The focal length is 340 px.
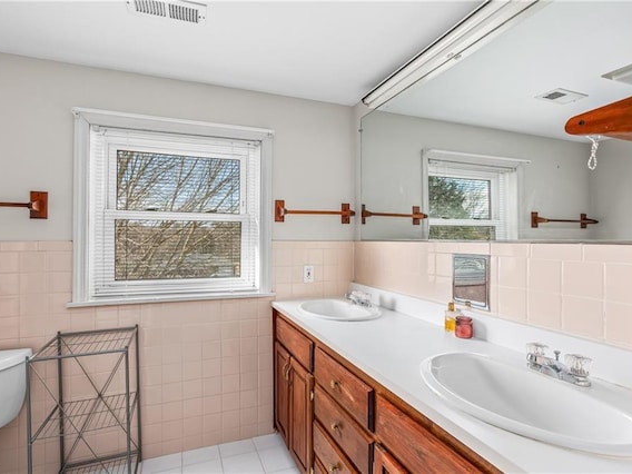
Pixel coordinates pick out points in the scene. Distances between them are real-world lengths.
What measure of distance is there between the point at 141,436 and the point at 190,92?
1983 mm

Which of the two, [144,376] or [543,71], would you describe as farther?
[144,376]

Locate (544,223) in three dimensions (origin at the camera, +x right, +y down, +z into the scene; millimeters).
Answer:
(791, -48, 1215)

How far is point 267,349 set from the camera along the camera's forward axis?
2138 mm

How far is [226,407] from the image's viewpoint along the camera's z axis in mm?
2040

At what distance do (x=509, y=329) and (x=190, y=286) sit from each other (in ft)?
5.47

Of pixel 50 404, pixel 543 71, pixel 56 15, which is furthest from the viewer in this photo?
pixel 50 404

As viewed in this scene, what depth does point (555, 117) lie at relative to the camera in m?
1.16

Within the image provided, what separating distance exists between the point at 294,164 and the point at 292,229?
431 millimetres

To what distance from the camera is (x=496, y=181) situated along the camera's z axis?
1388mm

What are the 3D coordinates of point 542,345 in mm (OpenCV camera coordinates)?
(707, 340, 1096)

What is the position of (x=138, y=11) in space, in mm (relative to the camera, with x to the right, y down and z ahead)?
(-735, -931, 1384)

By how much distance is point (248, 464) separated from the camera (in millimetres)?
1890

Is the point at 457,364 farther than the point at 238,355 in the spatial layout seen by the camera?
No

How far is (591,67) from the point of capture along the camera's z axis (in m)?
1.04

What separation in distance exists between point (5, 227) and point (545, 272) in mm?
2362

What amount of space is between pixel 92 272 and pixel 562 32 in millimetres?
2291

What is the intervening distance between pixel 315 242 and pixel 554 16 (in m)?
1.58

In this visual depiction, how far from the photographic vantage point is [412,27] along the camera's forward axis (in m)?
1.52

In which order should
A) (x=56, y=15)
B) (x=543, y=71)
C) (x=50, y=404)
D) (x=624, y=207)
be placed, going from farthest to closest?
(x=50, y=404) > (x=56, y=15) > (x=543, y=71) > (x=624, y=207)

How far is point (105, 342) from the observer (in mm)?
1818

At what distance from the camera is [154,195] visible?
1.99m

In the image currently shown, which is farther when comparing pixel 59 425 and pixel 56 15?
pixel 59 425
